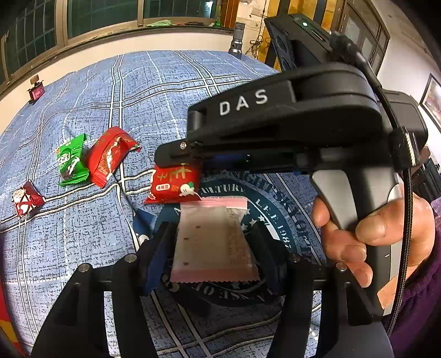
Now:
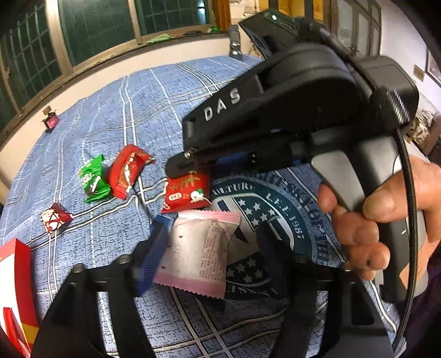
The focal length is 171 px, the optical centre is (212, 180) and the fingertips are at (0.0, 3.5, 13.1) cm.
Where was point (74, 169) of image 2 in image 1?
[52, 147]
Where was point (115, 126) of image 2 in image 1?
[101, 105]
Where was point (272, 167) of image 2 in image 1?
[263, 171]
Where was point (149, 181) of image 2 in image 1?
[132, 170]
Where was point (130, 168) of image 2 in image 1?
[113, 153]
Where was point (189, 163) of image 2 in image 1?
[183, 154]
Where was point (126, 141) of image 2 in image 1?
[111, 123]
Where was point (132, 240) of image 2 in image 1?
[109, 234]
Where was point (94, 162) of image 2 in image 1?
[74, 141]
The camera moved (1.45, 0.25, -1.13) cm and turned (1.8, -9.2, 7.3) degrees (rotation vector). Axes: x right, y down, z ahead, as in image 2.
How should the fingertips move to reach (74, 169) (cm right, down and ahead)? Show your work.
Same point in image 1: (52, 147)
Lens distortion: too large to triangulate
Estimated depth ~ 18.8 cm
Right of the camera ~ -20.1 cm
Down from the camera ~ -1.6 cm
Offset = (right, down, depth) - fingertips = (-20.1, -1.6, 18.8) - (0.0, 3.5, 13.1) = (-20.1, -5.1, 5.7) cm
Is that point where the fingertips would close? no
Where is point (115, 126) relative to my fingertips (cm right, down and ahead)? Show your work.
Same point in image 1: (101, 105)
Lens distortion: too large to triangulate
Estimated depth ~ 24.0 cm
Right of the camera ~ -16.2 cm
Down from the camera ~ -9.1 cm
Offset = (right, down, depth) - fingertips = (-16.2, -9.1, 24.0) - (0.0, 3.5, 13.1) = (-16.2, -12.6, 10.9) cm
Is that point where the fingertips would close? no
